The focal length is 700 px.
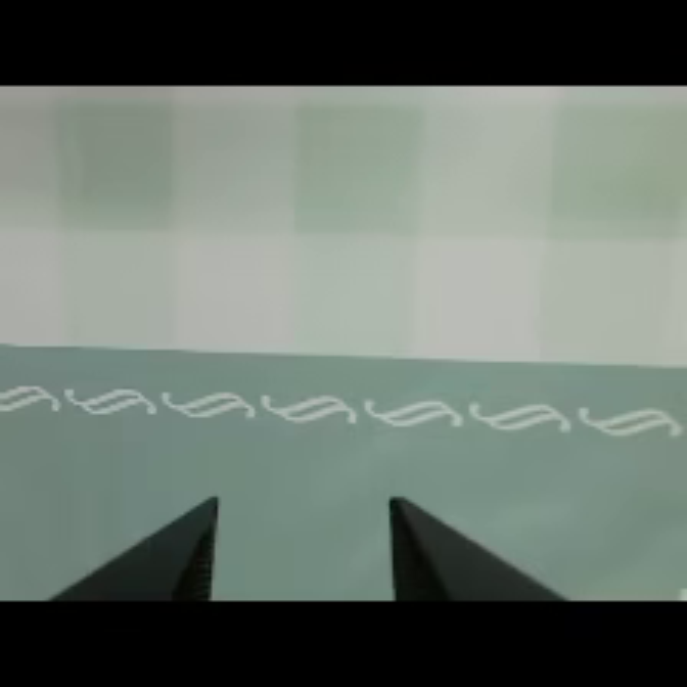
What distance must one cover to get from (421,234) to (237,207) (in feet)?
0.209

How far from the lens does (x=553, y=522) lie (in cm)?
25.9

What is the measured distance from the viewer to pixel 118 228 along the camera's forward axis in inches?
9.73

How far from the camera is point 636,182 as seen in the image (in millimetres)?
229

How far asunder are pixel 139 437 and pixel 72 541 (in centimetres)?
5.3

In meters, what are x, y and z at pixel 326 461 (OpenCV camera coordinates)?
(0.011, 0.030, 0.262)

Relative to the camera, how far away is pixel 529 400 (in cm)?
25.0

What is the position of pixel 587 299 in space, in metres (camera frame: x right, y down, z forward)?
(0.098, -0.028, 0.239)

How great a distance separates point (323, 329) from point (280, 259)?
0.029 m

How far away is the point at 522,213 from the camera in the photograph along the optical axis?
23.5cm

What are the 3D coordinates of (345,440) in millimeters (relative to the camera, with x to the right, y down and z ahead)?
(17, 22, 259)

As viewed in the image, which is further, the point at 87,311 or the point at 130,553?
the point at 87,311

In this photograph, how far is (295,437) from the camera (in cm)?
26.1

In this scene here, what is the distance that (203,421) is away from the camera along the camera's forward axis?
0.861ft

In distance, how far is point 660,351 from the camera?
241 millimetres

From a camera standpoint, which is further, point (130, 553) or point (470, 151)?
point (470, 151)

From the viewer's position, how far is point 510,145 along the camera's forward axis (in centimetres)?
23.0

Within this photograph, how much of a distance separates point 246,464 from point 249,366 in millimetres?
38

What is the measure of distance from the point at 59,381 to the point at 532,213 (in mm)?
179

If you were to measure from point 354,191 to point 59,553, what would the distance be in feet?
0.589

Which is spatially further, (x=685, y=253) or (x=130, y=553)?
(x=685, y=253)
